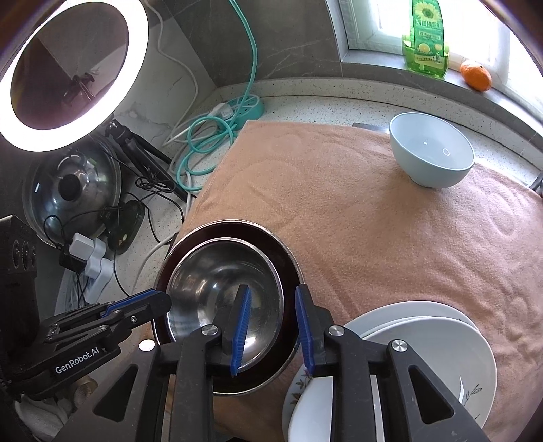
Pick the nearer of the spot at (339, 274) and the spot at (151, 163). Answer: the spot at (339, 274)
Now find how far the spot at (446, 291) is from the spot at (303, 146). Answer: 26.1 centimeters
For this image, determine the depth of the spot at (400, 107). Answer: 31.2 centimeters
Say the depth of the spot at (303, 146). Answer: 28.4 centimeters
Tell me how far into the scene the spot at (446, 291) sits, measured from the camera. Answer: 15.0 centimeters
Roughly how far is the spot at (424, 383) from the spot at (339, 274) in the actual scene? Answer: 15.3 centimeters
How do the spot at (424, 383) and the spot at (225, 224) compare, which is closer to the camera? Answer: the spot at (424, 383)
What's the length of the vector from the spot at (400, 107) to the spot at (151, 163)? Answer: 49.2 centimeters
